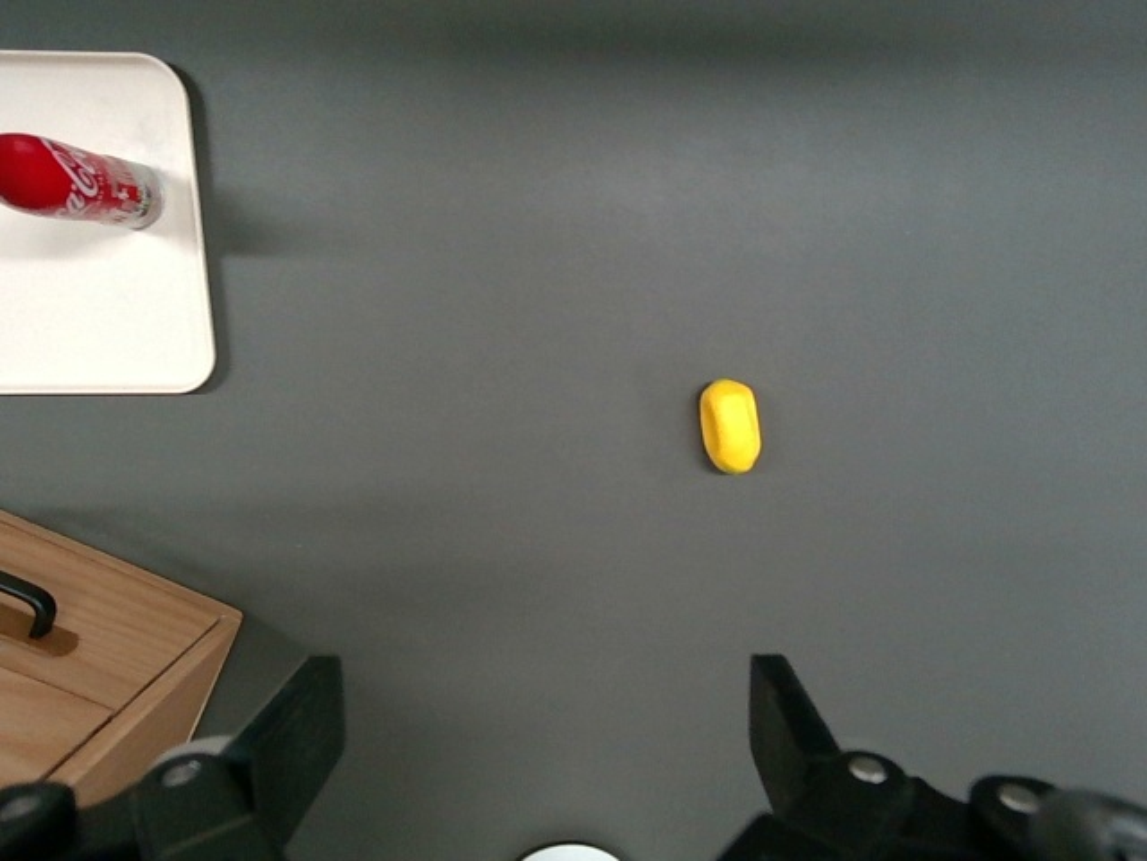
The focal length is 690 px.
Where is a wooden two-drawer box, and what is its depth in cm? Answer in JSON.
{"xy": [101, 691], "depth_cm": 48.0}
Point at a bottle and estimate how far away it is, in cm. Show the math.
Pixel: (49, 178)
Edges: (74, 220), (84, 151)
Size in the image = √((84 - 74)² + (220 - 151)²) = 70 px
Physical size ≈ 4.9 cm
Distance = focal length · physical size / size in the image = 690 · 4.9 / 70 = 48.3 cm
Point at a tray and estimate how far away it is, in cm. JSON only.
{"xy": [104, 304], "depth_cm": 57.5}
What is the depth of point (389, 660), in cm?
65.2
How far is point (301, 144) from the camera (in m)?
0.556
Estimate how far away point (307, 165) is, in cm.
55.9
